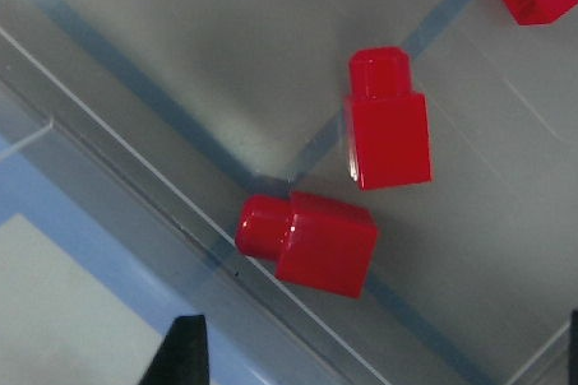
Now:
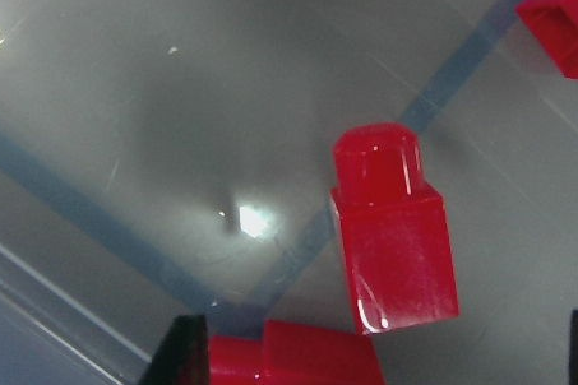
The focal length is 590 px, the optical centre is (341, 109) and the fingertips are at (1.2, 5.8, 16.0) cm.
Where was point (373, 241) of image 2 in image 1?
[373, 124]
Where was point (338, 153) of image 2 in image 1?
[351, 63]
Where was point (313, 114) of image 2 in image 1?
[334, 41]
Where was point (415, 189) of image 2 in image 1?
[406, 90]
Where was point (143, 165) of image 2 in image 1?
[208, 71]
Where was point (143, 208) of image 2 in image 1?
[206, 103]
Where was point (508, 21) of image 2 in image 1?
out of view
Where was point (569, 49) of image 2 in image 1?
[522, 4]
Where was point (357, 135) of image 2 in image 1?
[366, 53]
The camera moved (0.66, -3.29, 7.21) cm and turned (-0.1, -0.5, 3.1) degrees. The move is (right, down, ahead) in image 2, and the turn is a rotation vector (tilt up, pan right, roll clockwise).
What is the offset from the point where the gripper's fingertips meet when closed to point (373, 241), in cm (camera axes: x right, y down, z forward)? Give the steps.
Same point in image 1: (373, 124)
Lens distortion: small
Corrected for the turn = (373, 124) rotated by (0.1, 0.5, -3.1) degrees = (379, 121)
Parallax in y = 121 - 241 = -120 px
Pixels from centre = 121 - 109 = 12 px
Depth = (focal length * move down - pixels from centre * move ahead) / parallax = (590 * (-3.29) - 12 * 7.21) / (-120) = (-1941.1 - 86.52) / (-120) = -2027.62 / (-120) = 16.9 cm
Right of the camera = (x - centre x) * depth / focal length = (373 - 341) * 16.9 / 590 = 0.9 cm
Down from the camera = (y - centre y) * depth / focal length = (241 - 109) * 16.9 / 590 = 3.8 cm
From the fingertips = (right, down, depth) - fingertips = (0.9, 3.8, 16.9) - (1.2, 5.8, 16.0) = (-0.3, -2.0, 0.9) cm
If I closed now, would that point be between the fingertips? no
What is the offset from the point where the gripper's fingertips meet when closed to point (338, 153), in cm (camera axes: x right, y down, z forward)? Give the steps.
Same point in image 1: (351, 63)
Lens distortion: small
Corrected for the turn = (351, 63) rotated by (0.1, 0.5, -3.1) degrees = (354, 61)
Parallax in y = 61 - 153 = -92 px
Pixels from centre = 61 - 109 = -48 px
Depth = (focal length * move down - pixels from centre * move ahead) / parallax = (590 * (-3.29) - (-48) * 7.21) / (-92) = (-1941.1 - (-346.08)) / (-92) = -1595.02 / (-92) = 17.3 cm
Right of the camera = (x - centre x) * depth / focal length = (338 - 341) * 17.3 / 590 = -0.1 cm
Down from the camera = (y - centre y) * depth / focal length = (153 - 109) * 17.3 / 590 = 1.3 cm
From the fingertips = (right, down, depth) - fingertips = (-0.1, 1.3, 17.3) - (1.2, 5.8, 16.0) = (-1.3, -4.5, 1.3) cm
If I closed now, would that point be between the fingertips? no
